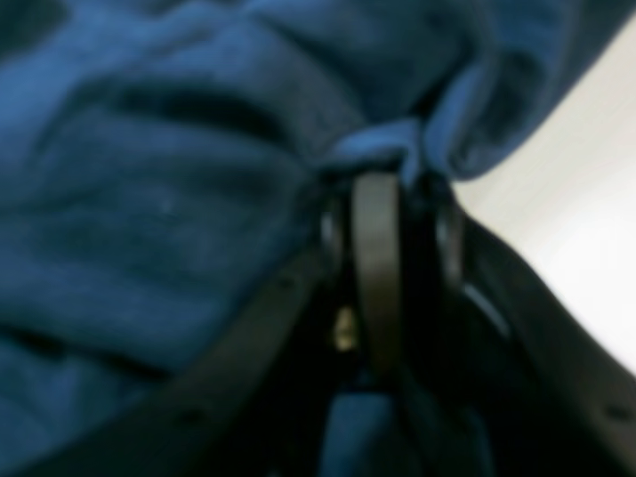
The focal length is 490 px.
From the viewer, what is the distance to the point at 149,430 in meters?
0.059

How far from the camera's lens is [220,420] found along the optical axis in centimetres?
5.9

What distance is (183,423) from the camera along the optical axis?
60mm

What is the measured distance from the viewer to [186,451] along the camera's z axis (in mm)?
55

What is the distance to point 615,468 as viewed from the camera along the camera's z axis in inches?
1.77

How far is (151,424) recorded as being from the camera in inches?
2.36
